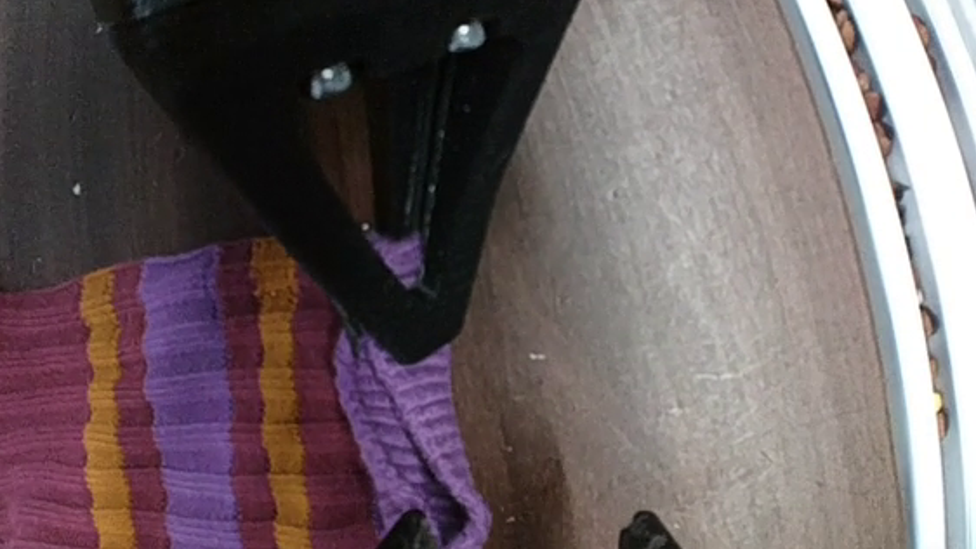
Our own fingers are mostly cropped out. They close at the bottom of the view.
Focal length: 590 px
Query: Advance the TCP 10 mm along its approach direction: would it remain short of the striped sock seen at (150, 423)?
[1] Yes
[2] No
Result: 1
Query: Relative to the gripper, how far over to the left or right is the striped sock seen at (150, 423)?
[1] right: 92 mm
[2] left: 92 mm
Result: 2
